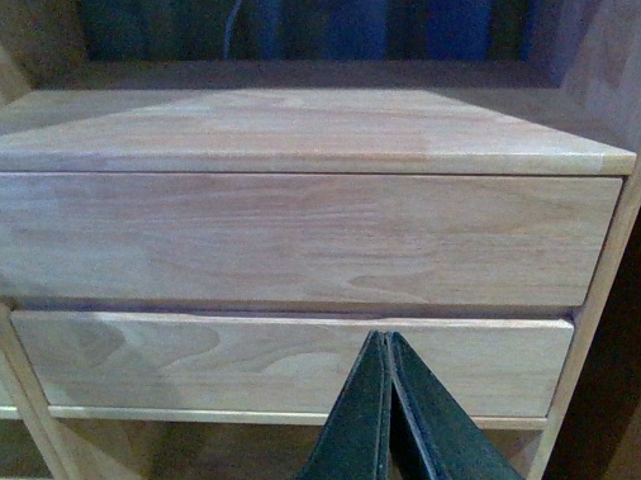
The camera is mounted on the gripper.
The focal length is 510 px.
Point (91, 51) is at a depth of 26.6 inches.
The distance from the camera to point (128, 129) comes out to 17.3 inches.
Of point (494, 464) and point (46, 345), the shallower in depth is point (494, 464).
Point (545, 160) lies at roughly 14.8 inches from the camera.
Between point (404, 22) and point (574, 233), the one lying at greater depth is point (404, 22).
The estimated distance from point (128, 129) to point (494, 464) is 17.2 inches.
Taking depth into account, point (574, 233) and point (404, 22) are 16.9 inches apart.
